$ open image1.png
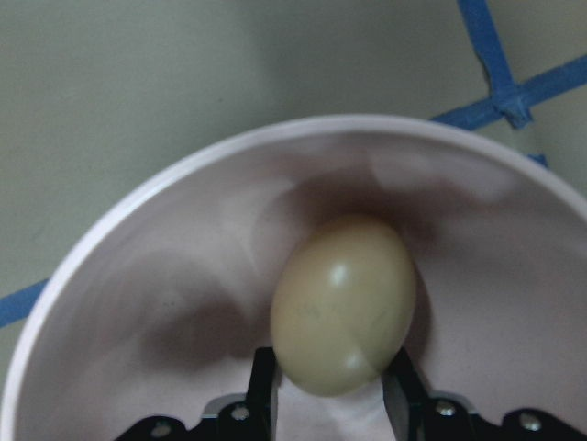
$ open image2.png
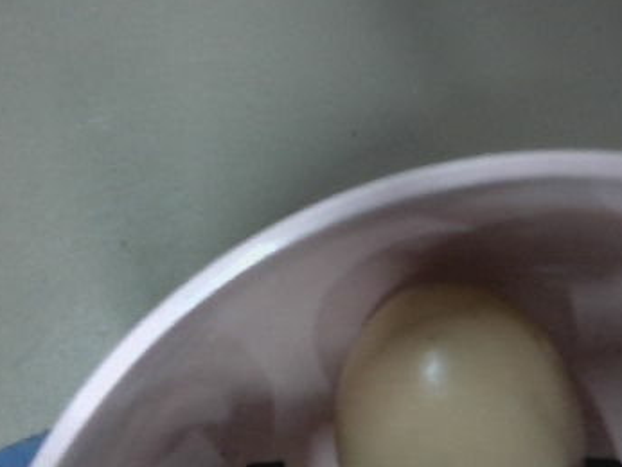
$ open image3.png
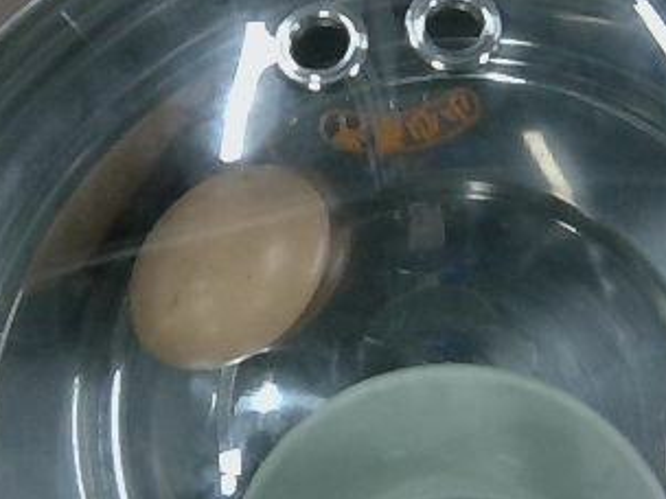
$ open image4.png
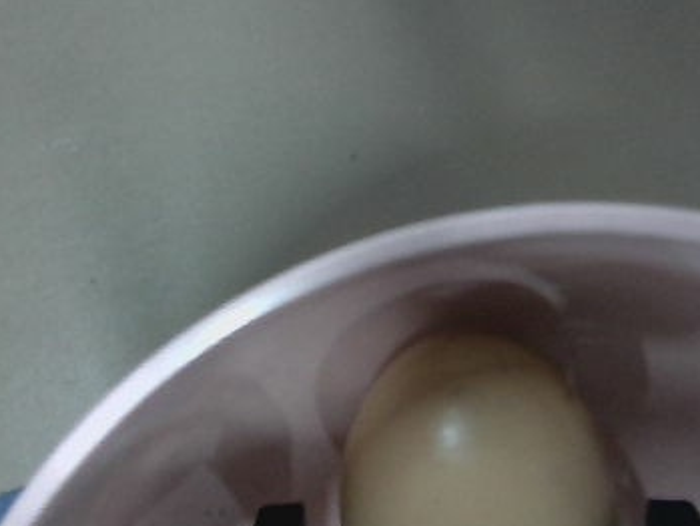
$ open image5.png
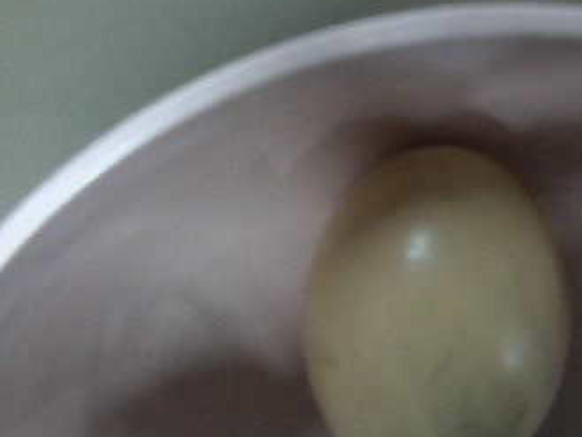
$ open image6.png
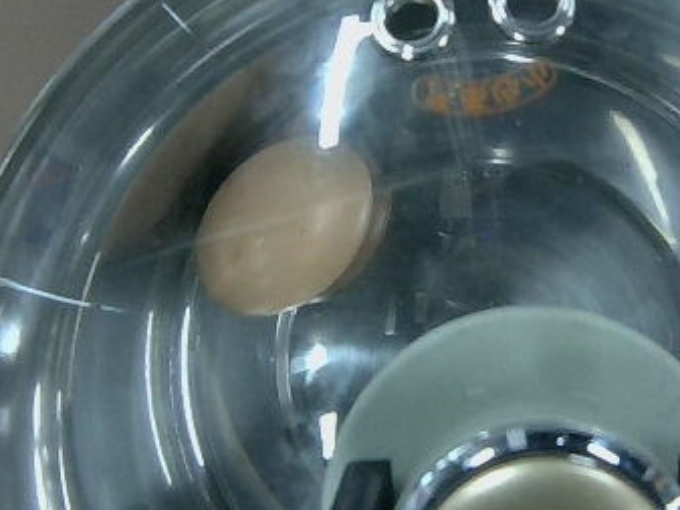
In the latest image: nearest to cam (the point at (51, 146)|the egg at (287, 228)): point at (51, 146)
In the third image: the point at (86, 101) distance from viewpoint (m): 0.203
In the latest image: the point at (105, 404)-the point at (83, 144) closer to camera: point at (83, 144)
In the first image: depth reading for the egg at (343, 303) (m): 0.136
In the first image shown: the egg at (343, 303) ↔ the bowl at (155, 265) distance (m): 0.061
